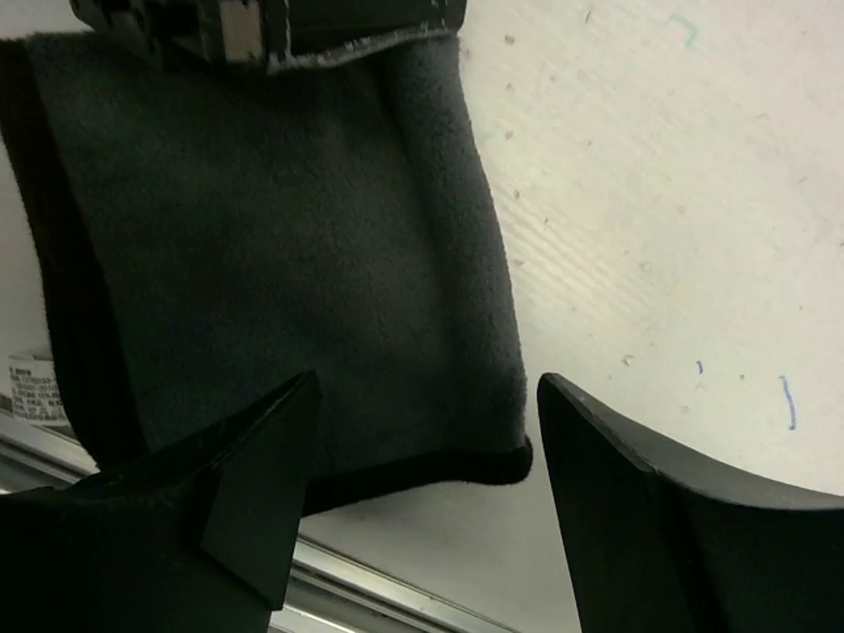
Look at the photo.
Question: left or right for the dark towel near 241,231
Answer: left

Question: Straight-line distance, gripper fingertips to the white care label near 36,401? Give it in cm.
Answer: 13.1 centimeters

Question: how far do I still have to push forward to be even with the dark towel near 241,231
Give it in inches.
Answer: 1.5 inches

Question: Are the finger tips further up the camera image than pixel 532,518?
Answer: yes

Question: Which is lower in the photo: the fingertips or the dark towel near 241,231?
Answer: the fingertips

